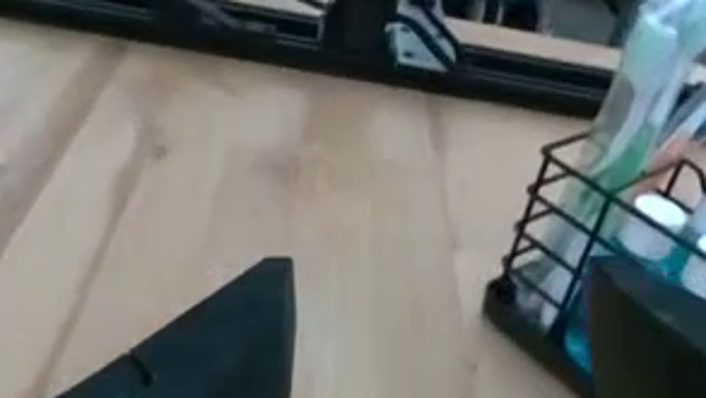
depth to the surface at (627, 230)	34.1 cm
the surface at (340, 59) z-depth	62.2 cm
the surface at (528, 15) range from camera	227.1 cm
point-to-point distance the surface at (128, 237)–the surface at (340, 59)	26.9 cm
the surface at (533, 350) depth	39.4 cm
